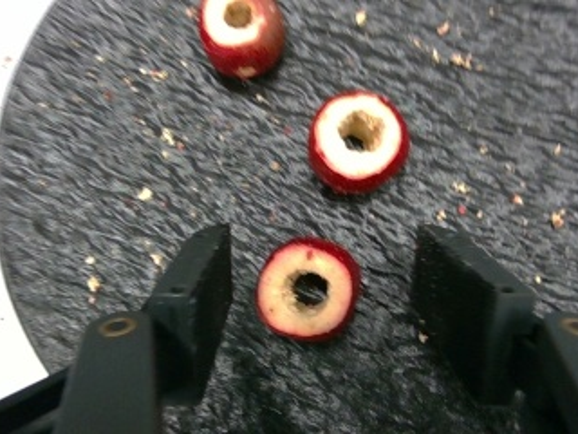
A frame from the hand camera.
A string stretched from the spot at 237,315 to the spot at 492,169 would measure 9.4 centimetres.
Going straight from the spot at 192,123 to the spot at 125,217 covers 4.0 centimetres.
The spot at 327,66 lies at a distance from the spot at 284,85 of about 1.7 centimetres.
